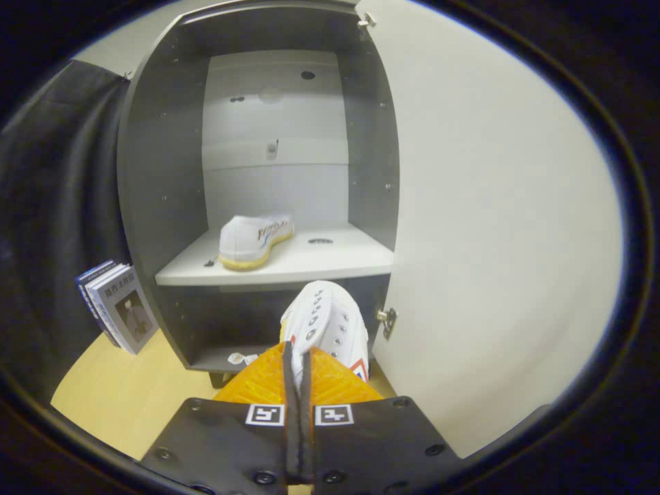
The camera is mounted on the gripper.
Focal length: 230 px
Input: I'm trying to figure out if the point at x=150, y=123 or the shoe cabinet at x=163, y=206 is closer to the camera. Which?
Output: the point at x=150, y=123
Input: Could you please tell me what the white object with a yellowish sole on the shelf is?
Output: A white shoe
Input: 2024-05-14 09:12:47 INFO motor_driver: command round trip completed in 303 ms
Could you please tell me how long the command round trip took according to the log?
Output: The command round trip took 303 ms.
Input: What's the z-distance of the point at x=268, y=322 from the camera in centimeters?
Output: approximately 44cm
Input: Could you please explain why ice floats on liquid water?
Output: Ice floats because it is less dense than liquid water.
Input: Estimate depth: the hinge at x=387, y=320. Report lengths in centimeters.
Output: approximately 31cm
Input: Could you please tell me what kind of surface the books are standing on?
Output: The books are standing on a light, wood-coloured surface.
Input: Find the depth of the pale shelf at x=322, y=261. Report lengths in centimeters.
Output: approximately 30cm
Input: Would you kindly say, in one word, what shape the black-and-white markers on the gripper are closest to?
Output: Rectangular
